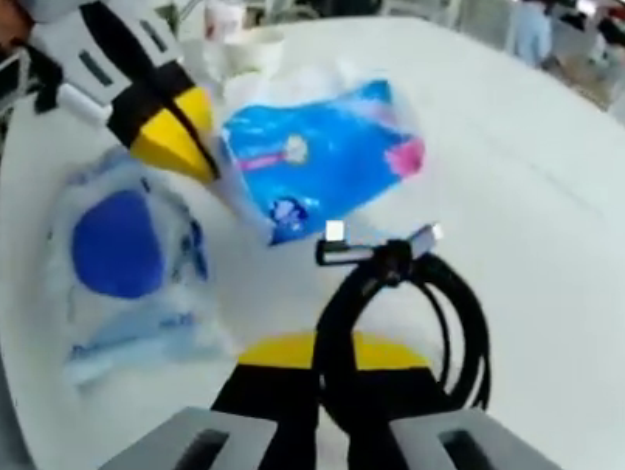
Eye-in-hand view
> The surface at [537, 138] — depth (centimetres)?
About 40.3 cm.
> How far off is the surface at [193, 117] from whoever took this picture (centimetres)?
About 16.2 cm.
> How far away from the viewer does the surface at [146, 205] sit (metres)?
About 0.249 m.
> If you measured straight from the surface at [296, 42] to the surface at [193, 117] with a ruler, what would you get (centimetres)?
About 52.3 cm.
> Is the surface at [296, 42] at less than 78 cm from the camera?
Yes.
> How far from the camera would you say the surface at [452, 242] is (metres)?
About 0.259 m.
